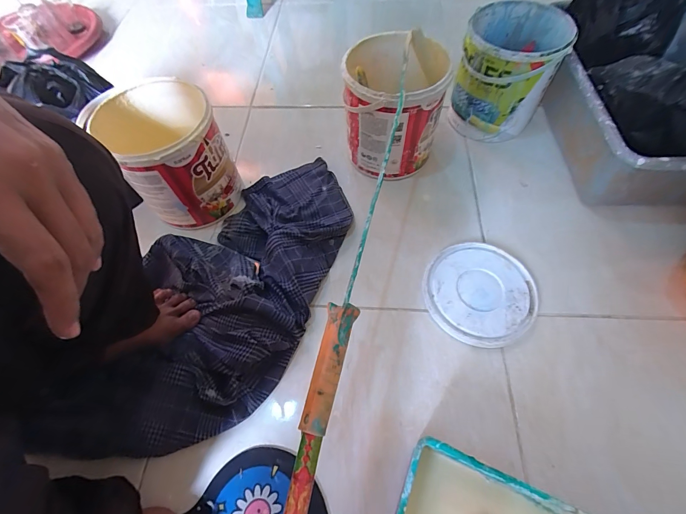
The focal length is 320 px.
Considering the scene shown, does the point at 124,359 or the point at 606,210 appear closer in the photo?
the point at 124,359

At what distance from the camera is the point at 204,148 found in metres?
0.504

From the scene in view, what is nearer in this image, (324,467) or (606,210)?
(324,467)

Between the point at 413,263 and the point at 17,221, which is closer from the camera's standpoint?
the point at 17,221

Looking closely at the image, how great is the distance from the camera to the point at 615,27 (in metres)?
0.568

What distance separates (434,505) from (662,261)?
21.77 inches

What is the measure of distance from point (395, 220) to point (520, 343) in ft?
0.943

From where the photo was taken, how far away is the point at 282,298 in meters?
0.492

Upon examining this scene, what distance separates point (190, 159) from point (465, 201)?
1.626 feet

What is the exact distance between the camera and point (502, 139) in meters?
0.701

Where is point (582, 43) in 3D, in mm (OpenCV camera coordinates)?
(466, -415, 625)

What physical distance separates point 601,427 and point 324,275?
17.68 inches

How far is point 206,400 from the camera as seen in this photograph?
443 millimetres

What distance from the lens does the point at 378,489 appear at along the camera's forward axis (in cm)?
40.5

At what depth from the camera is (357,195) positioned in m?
0.646

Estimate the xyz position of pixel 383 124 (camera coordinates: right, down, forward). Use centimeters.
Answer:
(6.9, -22.9, 55.5)

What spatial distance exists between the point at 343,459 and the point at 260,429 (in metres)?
0.121

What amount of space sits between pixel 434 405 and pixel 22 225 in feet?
1.550

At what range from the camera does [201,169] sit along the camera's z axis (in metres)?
0.521

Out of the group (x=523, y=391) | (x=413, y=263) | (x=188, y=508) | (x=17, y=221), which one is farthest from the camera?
(x=413, y=263)

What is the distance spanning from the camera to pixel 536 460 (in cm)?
41.7

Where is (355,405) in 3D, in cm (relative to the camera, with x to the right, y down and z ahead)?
(1.8, 21.1, 45.8)

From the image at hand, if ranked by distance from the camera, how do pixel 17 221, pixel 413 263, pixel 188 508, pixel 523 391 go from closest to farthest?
pixel 17 221
pixel 188 508
pixel 523 391
pixel 413 263
